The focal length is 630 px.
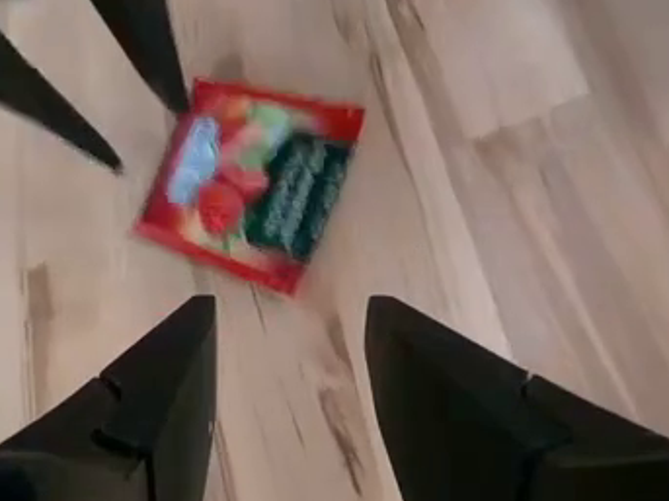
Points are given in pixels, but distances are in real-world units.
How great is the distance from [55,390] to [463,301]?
0.156 metres

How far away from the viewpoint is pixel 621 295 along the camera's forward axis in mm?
171

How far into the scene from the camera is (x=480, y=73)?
198mm

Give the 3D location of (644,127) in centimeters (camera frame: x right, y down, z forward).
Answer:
(8.0, -3.3, 17.8)

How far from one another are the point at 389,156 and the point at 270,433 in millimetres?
94

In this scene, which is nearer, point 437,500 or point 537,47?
point 437,500

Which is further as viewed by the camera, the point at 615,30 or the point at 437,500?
the point at 615,30

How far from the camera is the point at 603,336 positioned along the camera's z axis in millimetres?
171

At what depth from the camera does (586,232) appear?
0.178 meters

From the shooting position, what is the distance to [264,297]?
0.209m

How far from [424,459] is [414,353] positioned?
13 millimetres

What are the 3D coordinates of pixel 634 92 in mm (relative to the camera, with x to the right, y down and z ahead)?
(79, -43, 181)

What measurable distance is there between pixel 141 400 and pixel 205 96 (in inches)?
7.23

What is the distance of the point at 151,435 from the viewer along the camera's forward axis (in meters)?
0.060

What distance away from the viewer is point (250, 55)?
0.234 meters

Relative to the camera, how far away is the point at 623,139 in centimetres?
17.9

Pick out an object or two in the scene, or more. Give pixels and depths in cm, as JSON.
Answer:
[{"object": "sachet", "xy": [254, 182], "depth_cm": 21.5}]

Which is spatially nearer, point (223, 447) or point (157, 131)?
point (223, 447)
